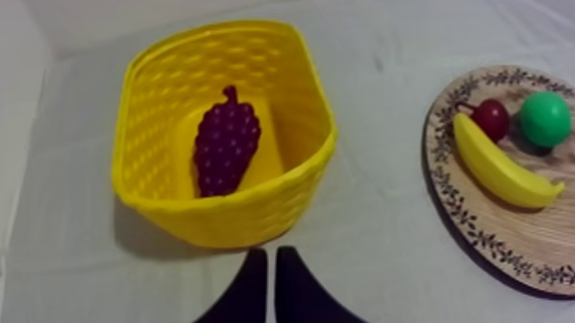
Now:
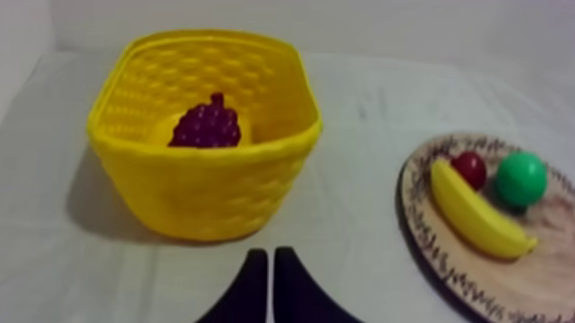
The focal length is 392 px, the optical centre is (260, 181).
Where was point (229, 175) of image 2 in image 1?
[257, 206]
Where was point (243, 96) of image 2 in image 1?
[254, 78]
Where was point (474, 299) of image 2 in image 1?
[502, 260]
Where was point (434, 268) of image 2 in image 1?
[463, 233]
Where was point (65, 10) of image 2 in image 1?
[54, 20]
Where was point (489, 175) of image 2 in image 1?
[514, 115]
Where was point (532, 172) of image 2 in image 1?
[555, 114]
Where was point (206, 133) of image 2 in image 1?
[227, 138]
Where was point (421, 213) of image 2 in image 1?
[447, 174]
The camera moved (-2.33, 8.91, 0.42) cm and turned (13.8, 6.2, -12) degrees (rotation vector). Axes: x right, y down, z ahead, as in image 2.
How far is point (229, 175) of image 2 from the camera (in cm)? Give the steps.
In image 1: (257, 206)
Lens distortion: small
With the camera's turn undone = (257, 206) rotated by (-13.8, -6.2, 12) degrees = (198, 298)
Parallax in y = 298 − 175 = 123 px
Pixels from centre = 298 − 181 = 117 px
Depth = (focal length × move down − pixels from centre × move ahead) / parallax = (392 × 8.91 − 117 × 0.42) / 123 = (3492.72 − 49.14) / 123 = 3443.58 / 123 = 28.0 cm
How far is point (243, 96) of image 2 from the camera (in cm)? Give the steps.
In image 1: (254, 78)
Lens distortion: small
With the camera's turn undone = (254, 78) rotated by (-13.8, -6.2, 12) degrees = (224, 170)
Parallax in y = 170 − 96 = 74 px
Pixels from centre = 170 − 181 = -11 px
Depth = (focal length × move down − pixels from centre × move ahead) / parallax = (392 × 8.91 − (-11) × 0.42) / 74 = (3492.72 − (-4.62)) / 74 = 3497.34 / 74 = 47.3 cm
